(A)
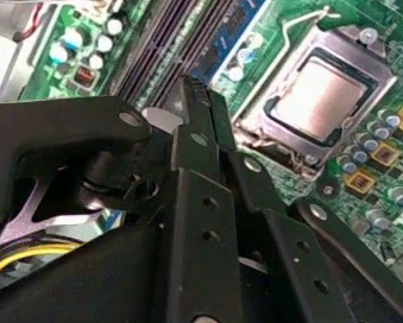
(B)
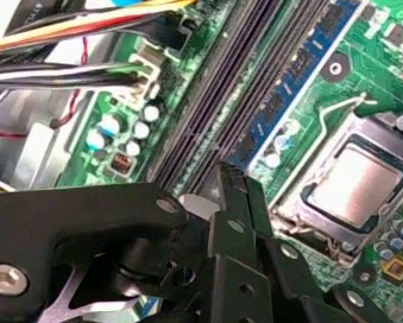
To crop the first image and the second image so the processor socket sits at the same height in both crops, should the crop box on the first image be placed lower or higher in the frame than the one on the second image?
higher
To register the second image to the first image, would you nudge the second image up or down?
up
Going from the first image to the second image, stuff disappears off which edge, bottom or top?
bottom
